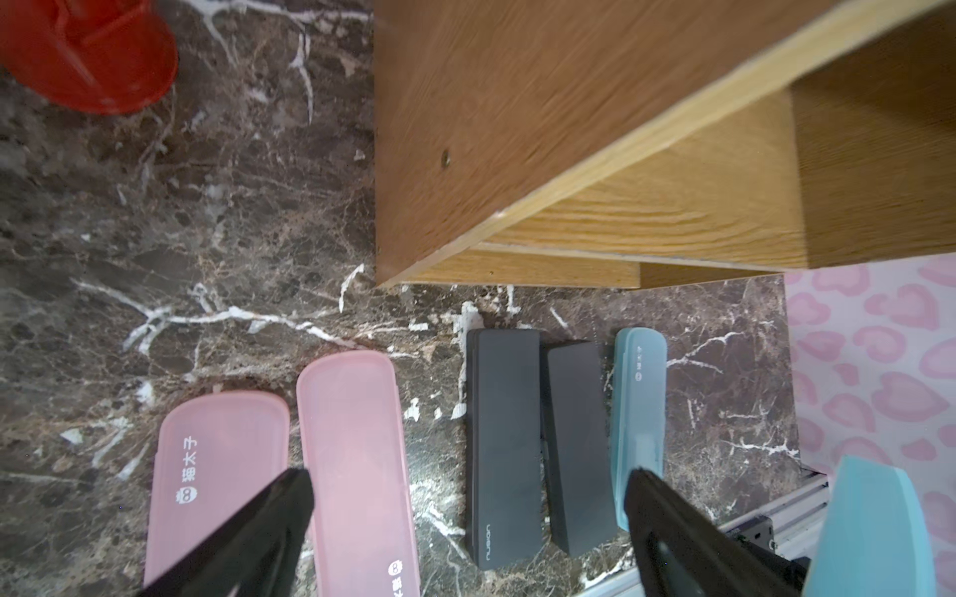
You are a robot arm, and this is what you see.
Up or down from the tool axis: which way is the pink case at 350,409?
Go down.
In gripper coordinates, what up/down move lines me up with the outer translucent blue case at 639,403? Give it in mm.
The gripper should go 194 mm down.
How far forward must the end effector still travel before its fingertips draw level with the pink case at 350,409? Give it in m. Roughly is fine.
0.13 m along the approach axis.
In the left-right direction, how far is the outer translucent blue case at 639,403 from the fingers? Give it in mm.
Just about 203 mm to the right.
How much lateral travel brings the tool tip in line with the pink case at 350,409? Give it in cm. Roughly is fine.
I'd say 9 cm to the left.
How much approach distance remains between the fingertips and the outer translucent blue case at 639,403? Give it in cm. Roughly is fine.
The outer translucent blue case at 639,403: 24 cm.
